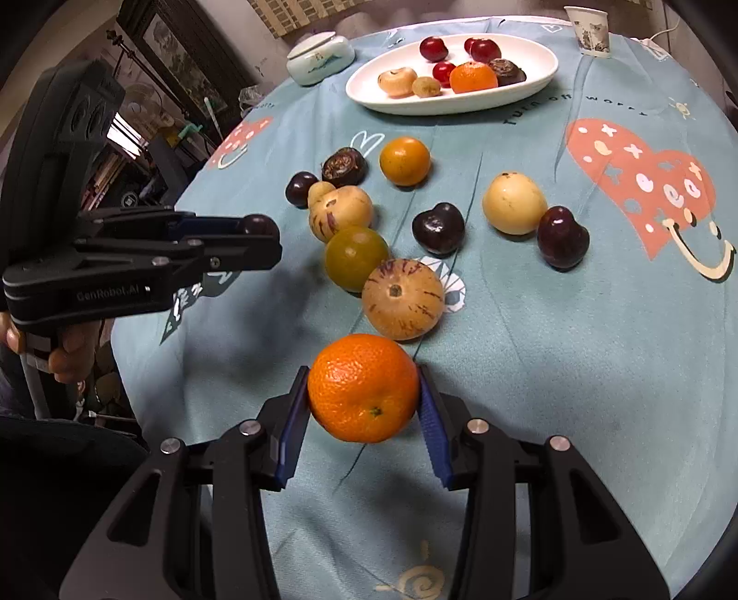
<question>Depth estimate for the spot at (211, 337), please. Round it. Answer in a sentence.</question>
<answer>In camera coordinates, the spot at (211, 337) has a depth of 22 cm.</answer>
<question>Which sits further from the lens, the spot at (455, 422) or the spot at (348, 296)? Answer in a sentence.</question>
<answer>Of the two, the spot at (348, 296) and the spot at (455, 422), the farther is the spot at (348, 296).</answer>
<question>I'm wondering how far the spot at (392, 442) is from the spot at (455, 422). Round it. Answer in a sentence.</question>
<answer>The distance separating the spot at (455, 422) and the spot at (392, 442) is roughly 6 cm.</answer>
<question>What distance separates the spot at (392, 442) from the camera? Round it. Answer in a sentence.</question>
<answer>The camera is separated from the spot at (392, 442) by 13 cm.</answer>
